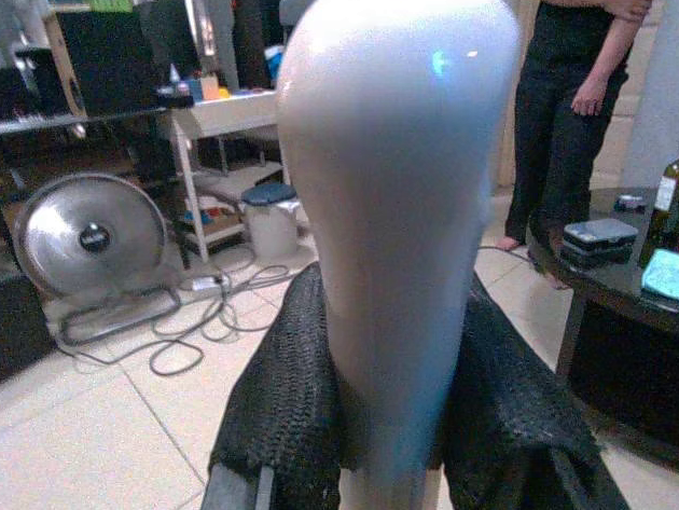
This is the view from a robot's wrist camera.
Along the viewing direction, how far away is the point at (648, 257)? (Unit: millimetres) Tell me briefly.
Estimated at 949 mm.
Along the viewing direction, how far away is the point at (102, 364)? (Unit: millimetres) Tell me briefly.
Estimated at 1270 mm.
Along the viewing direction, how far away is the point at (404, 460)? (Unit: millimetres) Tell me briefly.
Estimated at 69 mm.
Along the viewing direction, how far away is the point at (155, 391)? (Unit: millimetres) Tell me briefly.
Estimated at 1169 mm.
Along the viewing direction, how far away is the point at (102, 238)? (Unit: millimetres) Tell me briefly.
Estimated at 1342 mm.
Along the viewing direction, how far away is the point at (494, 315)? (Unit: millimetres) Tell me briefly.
Estimated at 71 mm.
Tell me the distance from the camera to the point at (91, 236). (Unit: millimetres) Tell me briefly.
It's about 1331 mm away.
